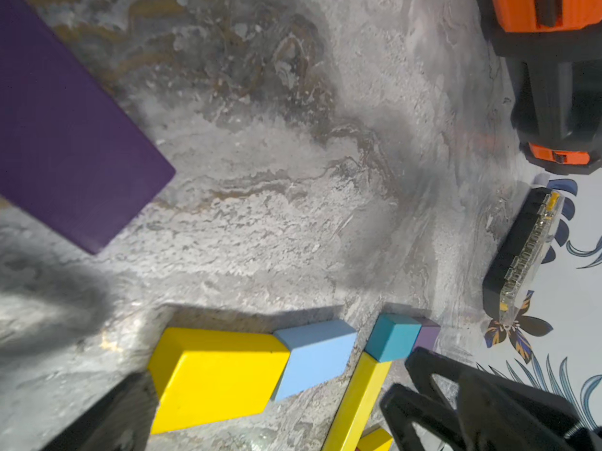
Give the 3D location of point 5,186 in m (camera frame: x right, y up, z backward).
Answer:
(-0.059, 0.007, -0.065)

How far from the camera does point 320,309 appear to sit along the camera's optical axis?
18.9 centimetres

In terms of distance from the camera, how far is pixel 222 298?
13.5 cm

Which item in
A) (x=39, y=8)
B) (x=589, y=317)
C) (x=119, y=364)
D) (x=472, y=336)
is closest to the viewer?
(x=39, y=8)

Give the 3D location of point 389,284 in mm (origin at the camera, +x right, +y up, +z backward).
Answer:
(68, -41, -246)

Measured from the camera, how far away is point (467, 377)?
0.312ft

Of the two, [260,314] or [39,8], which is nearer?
[39,8]

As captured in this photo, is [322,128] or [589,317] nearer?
[322,128]

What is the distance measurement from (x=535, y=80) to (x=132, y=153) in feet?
0.91

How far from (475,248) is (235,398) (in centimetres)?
34.7

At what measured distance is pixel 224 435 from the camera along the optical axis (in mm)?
166

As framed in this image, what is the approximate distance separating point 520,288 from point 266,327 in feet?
1.46

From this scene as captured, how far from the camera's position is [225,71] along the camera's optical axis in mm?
103

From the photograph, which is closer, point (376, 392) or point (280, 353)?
point (280, 353)

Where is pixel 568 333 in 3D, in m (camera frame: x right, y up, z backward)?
(0.503, -0.189, -0.606)

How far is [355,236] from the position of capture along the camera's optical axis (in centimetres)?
19.0

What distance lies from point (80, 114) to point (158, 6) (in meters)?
0.04

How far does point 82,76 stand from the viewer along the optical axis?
0.07 meters

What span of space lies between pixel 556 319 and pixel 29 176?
2.624 feet

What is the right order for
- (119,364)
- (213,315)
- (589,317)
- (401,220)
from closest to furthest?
1. (119,364)
2. (213,315)
3. (401,220)
4. (589,317)

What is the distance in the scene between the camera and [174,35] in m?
0.09

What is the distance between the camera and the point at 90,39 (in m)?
0.08

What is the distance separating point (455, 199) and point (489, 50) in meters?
0.12
